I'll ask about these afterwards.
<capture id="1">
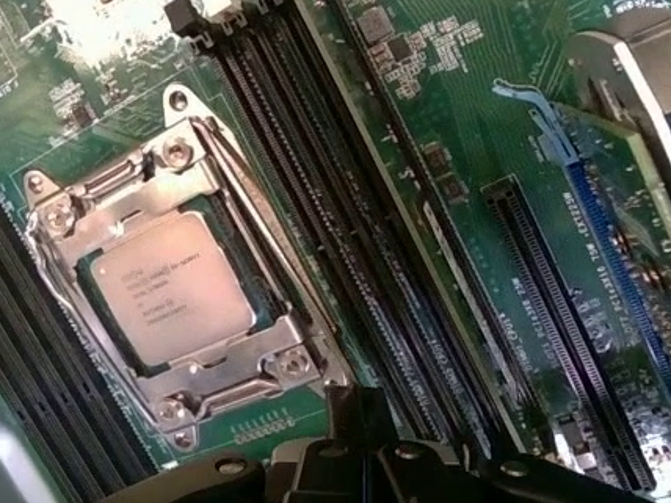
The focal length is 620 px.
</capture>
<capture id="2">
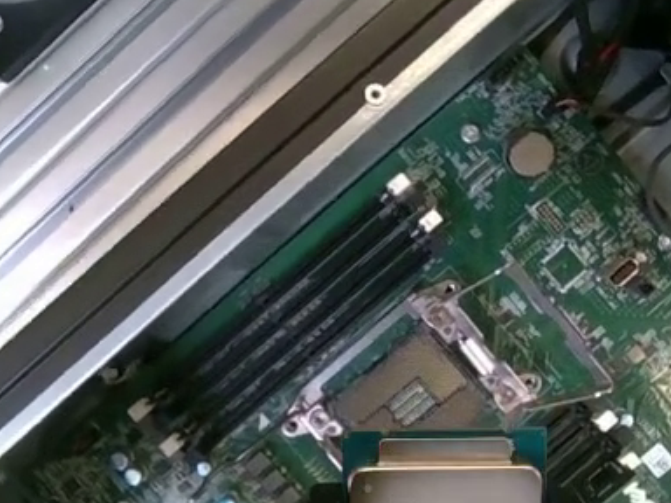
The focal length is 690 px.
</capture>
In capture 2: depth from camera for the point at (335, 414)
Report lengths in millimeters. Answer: 306 mm.
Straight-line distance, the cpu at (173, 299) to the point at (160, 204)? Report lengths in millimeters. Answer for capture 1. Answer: 29 mm.
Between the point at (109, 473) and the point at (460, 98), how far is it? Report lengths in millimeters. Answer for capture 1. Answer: 171 mm.
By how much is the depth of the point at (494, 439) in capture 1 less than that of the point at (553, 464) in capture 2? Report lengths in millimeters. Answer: 119 mm.
